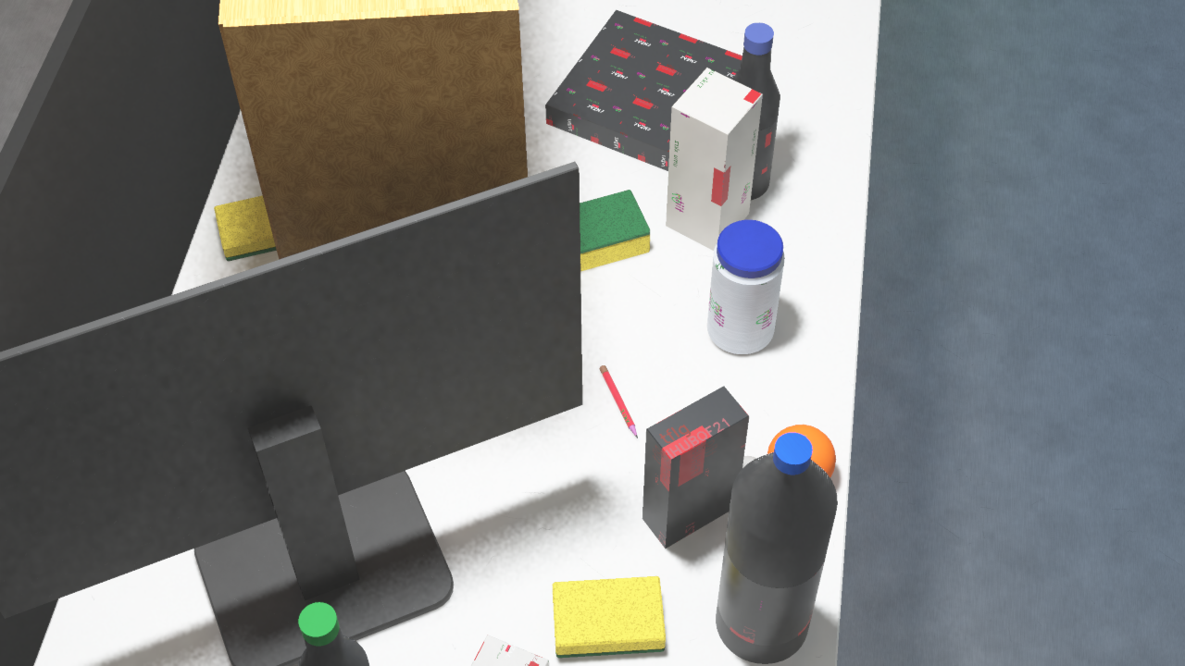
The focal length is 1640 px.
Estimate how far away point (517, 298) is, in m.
1.371
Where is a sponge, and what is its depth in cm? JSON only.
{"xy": [612, 229], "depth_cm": 178.3}
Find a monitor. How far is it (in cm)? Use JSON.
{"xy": [293, 417], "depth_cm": 135.7}
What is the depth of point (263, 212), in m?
1.817
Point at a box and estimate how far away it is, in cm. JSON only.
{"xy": [712, 156], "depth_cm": 169.6}
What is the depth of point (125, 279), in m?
2.031
